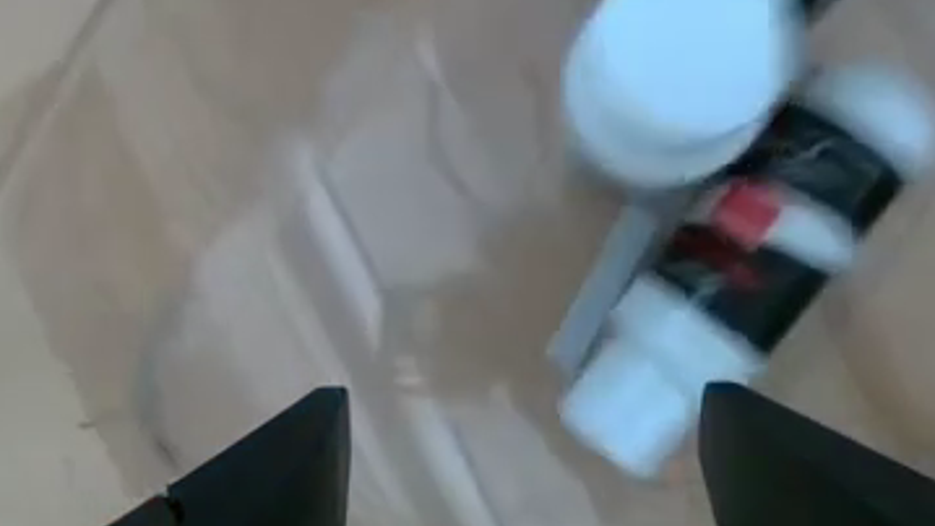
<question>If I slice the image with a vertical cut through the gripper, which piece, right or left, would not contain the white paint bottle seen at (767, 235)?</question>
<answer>Left</answer>
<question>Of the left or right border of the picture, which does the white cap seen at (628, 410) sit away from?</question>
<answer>Left</answer>
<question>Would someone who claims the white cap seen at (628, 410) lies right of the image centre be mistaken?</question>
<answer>No</answer>
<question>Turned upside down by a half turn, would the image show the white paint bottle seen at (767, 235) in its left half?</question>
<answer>Yes</answer>
